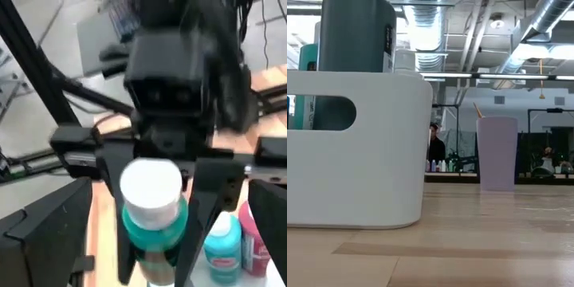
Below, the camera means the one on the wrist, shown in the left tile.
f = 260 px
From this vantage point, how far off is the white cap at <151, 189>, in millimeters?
109 millimeters
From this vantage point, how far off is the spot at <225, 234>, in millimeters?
288 millimeters
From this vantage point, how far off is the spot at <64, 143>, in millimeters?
191 millimeters
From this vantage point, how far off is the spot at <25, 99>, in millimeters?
2899 millimeters
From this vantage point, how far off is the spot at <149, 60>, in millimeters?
145 millimeters
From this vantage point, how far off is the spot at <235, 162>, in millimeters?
156 millimeters
